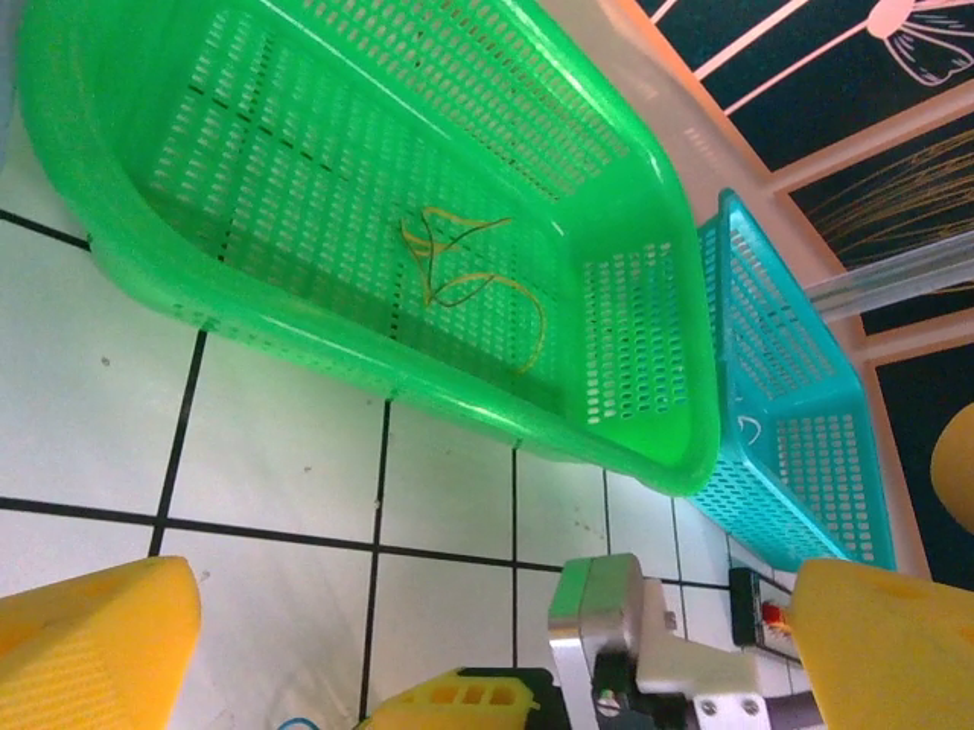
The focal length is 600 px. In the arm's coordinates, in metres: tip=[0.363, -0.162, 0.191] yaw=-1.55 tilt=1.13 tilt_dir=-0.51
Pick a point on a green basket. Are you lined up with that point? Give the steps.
Green basket: at (245, 151)
Where the gripper would land, going straight down: (109, 616)
Error right in the picture: about 0.006 m
Error up in the picture: about 0.211 m
Picture right, in the arm's axes = (cos(yaw), sin(yaw)) = (cos(-1.55), sin(-1.55)) = (0.021, -1.000)
Picture up, in the arm's axes = (-sin(yaw), cos(yaw)) = (1.000, 0.021)
Move = error right * picture right + error up * picture up = 0.006 * (0.021, -1.000) + 0.211 * (1.000, 0.021) = (0.211, -0.002) m
New position = tip + move = (0.363, -0.162) + (0.211, -0.002) = (0.574, -0.164) m
Distance to move = sqrt(0.211^2 + (-0.002)^2) = 0.211 m
Lined up (within 0.02 m)? 0.211 >= 0.02, so no
